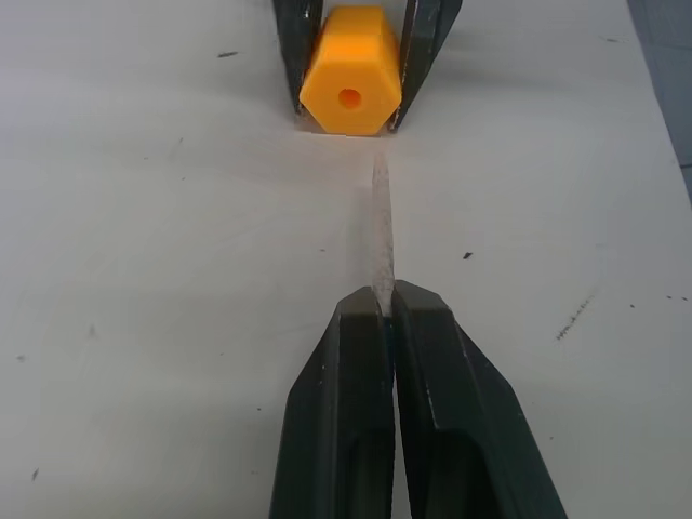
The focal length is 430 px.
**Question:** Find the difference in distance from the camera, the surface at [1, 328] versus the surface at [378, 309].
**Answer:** 3.0 centimeters

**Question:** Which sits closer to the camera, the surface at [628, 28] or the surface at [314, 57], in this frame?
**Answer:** the surface at [314, 57]

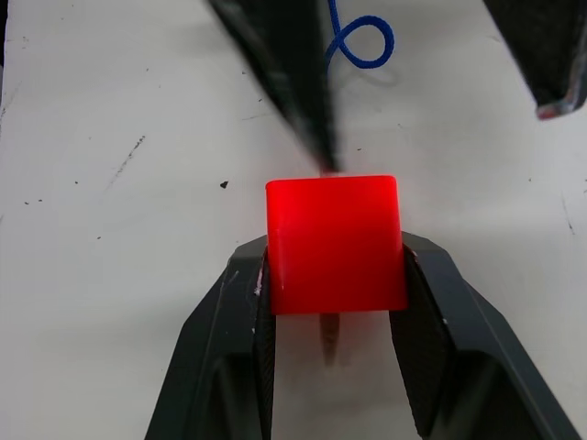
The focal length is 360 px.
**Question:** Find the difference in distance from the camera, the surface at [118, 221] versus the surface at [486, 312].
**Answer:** 4.4 centimeters

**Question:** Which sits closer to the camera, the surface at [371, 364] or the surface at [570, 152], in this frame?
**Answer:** the surface at [371, 364]

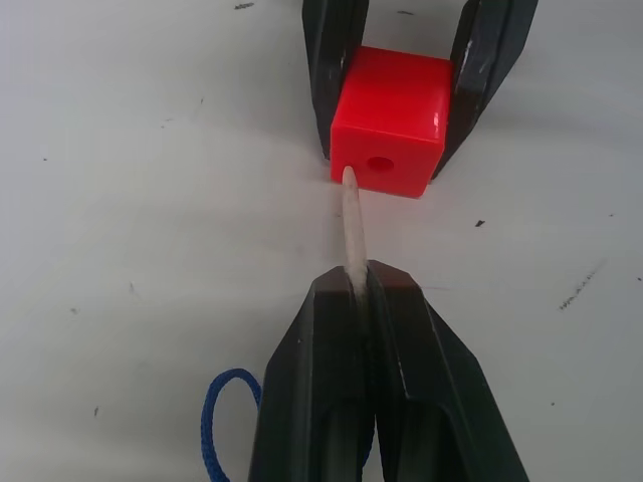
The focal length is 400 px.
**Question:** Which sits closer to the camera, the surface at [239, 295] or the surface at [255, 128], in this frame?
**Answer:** the surface at [239, 295]

